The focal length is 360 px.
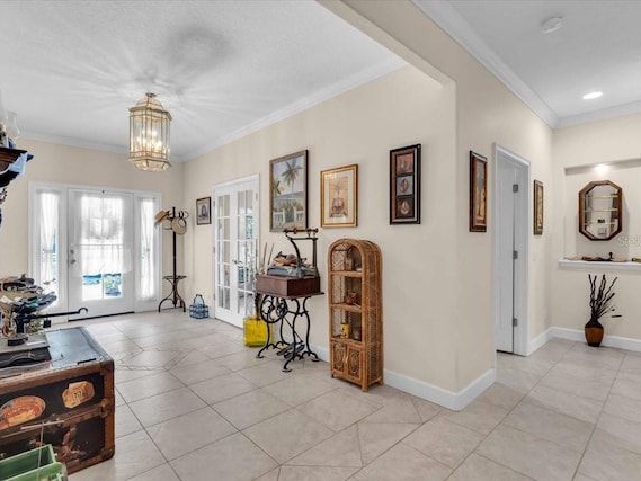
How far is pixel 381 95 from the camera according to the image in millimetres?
3133

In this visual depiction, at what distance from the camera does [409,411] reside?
263 cm

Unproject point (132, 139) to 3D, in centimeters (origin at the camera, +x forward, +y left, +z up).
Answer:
(319, 170, 92)

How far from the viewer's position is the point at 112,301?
19.0 ft

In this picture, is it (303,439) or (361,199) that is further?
(361,199)

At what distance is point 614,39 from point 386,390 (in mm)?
3258

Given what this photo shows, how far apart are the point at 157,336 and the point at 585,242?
218 inches

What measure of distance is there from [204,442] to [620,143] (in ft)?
16.9

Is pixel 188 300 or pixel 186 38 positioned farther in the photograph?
pixel 188 300

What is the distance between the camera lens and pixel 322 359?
366 centimetres

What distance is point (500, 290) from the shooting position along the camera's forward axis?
4065mm

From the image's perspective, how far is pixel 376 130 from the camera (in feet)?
10.4

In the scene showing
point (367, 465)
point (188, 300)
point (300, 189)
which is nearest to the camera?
point (367, 465)

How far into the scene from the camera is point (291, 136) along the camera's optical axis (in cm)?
407

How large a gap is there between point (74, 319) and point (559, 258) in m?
6.89

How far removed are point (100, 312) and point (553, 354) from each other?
6.33 metres

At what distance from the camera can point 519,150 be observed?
12.1 ft

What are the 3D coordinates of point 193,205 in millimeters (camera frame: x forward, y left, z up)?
(6222, 2244, 613)

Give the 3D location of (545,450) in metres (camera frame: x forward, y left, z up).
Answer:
(2.17, -1.36, -1.27)

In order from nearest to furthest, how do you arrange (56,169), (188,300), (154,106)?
(154,106) → (56,169) → (188,300)

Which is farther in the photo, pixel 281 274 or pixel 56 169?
pixel 56 169

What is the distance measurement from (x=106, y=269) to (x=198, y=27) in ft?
15.1

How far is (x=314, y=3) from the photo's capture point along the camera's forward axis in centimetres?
229
